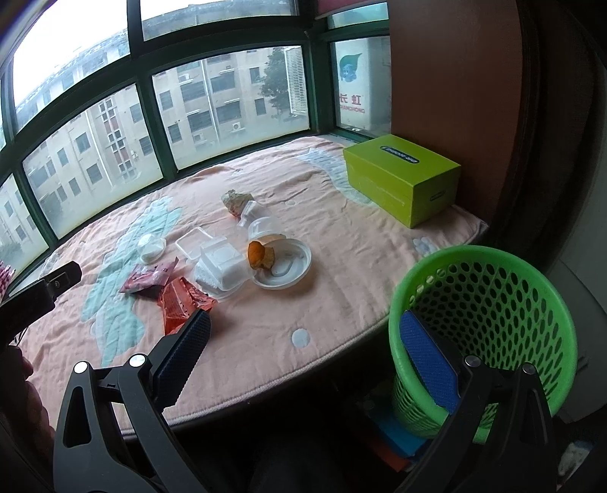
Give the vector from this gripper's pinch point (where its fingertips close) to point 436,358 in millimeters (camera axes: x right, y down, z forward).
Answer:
(50, 7, -57)

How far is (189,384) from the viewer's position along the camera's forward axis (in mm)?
218

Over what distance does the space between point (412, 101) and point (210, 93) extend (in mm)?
644

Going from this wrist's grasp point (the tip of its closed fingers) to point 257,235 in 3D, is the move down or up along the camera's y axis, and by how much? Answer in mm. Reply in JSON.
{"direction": "up", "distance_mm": 51}

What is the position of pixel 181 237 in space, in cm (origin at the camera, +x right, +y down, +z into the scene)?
(-25.9, -1.7, 44.2)

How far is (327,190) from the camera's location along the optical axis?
511 millimetres

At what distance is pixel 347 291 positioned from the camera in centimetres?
30.1

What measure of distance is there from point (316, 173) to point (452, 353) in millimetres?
569

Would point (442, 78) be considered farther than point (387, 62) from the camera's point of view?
No

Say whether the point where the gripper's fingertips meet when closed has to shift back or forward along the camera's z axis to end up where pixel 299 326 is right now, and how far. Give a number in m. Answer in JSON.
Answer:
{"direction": "forward", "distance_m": 0.142}

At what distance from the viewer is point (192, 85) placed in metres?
0.58

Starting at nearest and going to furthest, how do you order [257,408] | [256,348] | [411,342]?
[411,342], [257,408], [256,348]

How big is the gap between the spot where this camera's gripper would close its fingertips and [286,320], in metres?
0.16

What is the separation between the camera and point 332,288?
30.9 cm

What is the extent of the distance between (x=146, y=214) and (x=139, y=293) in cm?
33.5

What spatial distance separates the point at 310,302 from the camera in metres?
0.30

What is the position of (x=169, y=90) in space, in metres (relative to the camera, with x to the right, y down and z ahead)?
(-0.450, -0.513, 0.548)

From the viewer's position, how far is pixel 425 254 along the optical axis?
336mm

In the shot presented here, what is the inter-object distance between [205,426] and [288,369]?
0.13 meters

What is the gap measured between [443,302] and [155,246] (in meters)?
0.55

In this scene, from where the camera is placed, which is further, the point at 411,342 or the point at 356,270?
the point at 356,270

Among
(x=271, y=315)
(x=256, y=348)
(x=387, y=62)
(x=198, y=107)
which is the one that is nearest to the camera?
(x=256, y=348)

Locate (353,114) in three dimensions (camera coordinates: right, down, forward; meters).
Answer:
(0.239, -0.656, 1.030)

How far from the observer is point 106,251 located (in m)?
0.45

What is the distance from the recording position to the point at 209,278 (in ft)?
1.04

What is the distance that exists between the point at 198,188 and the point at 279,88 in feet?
1.64

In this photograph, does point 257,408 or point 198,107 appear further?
point 198,107
